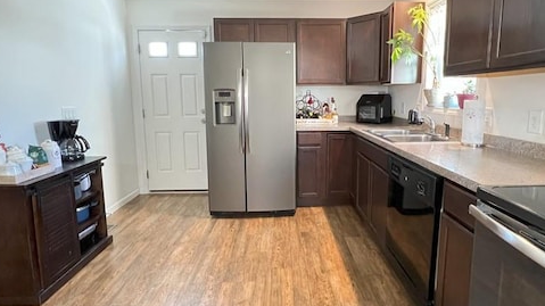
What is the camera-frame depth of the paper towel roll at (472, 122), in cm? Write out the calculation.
Edge pixels: (474, 99), (472, 146)
Physical size parallel to the image plane ≈ 31.3 cm
Apparent size = √((474 - 472)² + (146 - 99)²) = 47 px
Focal length ≈ 310 px
Distance = focal length · physical size / apparent size = 310 · 31.3 / 47 = 206.4 cm
